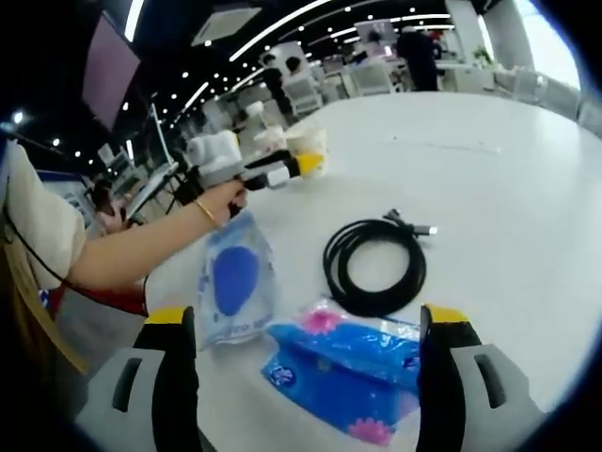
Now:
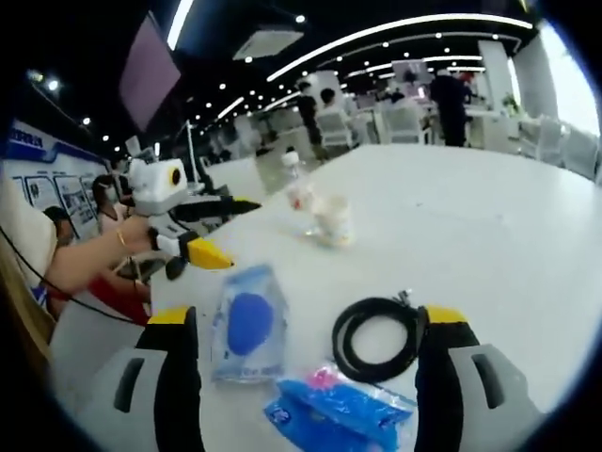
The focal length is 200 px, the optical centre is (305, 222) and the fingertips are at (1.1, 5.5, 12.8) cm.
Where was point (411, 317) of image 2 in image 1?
[408, 235]
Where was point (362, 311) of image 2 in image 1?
[352, 237]
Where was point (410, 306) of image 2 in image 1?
[404, 223]
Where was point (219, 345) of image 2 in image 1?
[207, 308]
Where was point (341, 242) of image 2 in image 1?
[318, 173]
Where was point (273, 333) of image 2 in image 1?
[260, 282]
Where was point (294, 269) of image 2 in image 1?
[275, 214]
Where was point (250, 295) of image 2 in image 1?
[232, 248]
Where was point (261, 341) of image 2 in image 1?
[248, 293]
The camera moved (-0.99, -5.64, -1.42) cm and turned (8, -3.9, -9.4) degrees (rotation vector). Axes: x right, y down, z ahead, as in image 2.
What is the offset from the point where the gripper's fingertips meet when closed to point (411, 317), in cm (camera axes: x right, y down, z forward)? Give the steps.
In image 1: (408, 235)
Lens distortion: too large to triangulate
Depth: about 19.3 cm
Right of the camera: about 12.5 cm
Down from the camera: about 11.3 cm
Offset = (right, down, depth) - fingertips = (12.5, 11.3, 19.3) - (1.1, 5.5, 12.8) = (11.4, 5.8, 6.5) cm
Would closing now pinch that exact spot? no
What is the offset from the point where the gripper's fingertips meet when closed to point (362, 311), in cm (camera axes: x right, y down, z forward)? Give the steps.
In image 1: (352, 237)
Lens distortion: too large to triangulate
Depth: about 22.5 cm
Right of the camera: about 7.2 cm
Down from the camera: about 11.1 cm
Offset = (right, down, depth) - fingertips = (7.2, 11.1, 22.5) - (1.1, 5.5, 12.8) = (6.1, 5.6, 9.7) cm
Would closing now pinch that exact spot? no
